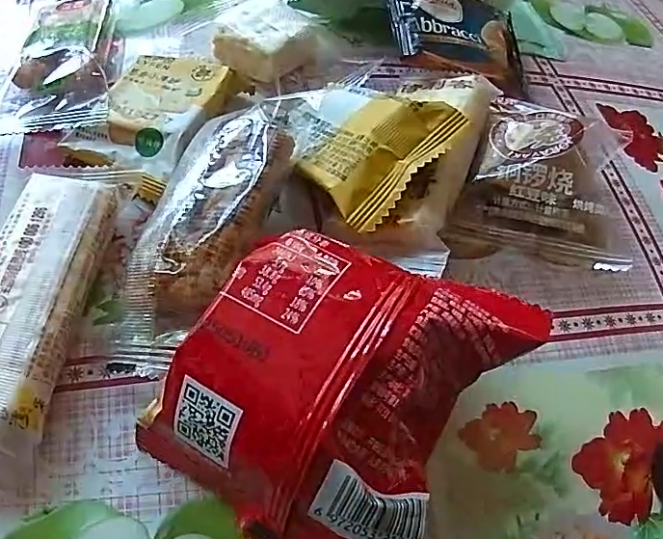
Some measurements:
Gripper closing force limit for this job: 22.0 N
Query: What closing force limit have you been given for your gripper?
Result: 22.0 N
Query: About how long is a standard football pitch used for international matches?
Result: It is roughly 100 to 110 metres long.
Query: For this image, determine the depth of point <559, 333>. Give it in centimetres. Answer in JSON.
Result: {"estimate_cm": 17.7}
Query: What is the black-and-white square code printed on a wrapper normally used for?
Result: Scanning with a phone
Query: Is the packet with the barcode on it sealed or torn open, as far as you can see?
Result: It looks sealed.
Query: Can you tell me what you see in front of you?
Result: Several individually wrapped snacks, including a shiny red packet in front, are spread over a tablecloth patterned with flowers and green fruit.
